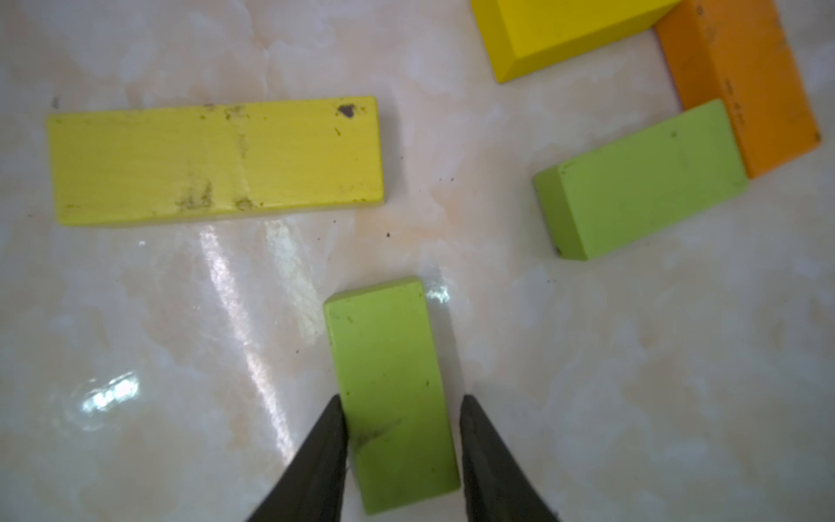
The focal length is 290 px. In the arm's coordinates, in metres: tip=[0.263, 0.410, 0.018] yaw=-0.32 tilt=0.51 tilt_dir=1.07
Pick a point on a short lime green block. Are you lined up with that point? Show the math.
Short lime green block: at (391, 393)
Going straight down, the gripper lands at: (411, 419)
Error right in the picture ≈ -0.007 m
Error up in the picture ≈ 0.011 m
Picture right, in the arm's axes = (cos(yaw), sin(yaw)) = (cos(-0.32), sin(-0.32)) = (0.949, -0.315)
Picture up, in the arm's axes = (-sin(yaw), cos(yaw)) = (0.315, 0.949)
Move = error right × picture right + error up × picture up = -0.007 × (0.949, -0.315) + 0.011 × (0.315, 0.949) = (-0.003, 0.013) m
New position = tip + move = (0.263, 0.410) + (-0.003, 0.013) = (0.260, 0.423) m
Distance to move = √((-0.003)² + 0.013²) = 0.013 m
Lined up (within 0.02 m)? 0.013 < 0.02, so yes
